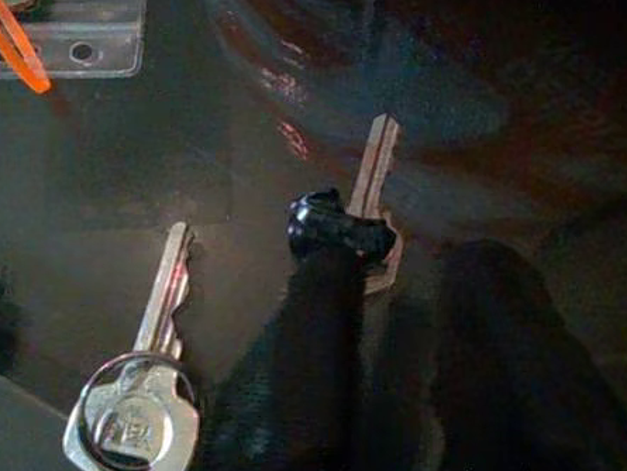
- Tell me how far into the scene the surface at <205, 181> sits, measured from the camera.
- 13 centimeters
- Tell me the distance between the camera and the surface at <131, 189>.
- 13 centimeters
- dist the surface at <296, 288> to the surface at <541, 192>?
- 7 centimeters
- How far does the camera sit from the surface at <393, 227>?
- 13 centimeters
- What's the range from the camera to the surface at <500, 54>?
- 14 centimeters
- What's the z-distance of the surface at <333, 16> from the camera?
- 14 centimeters
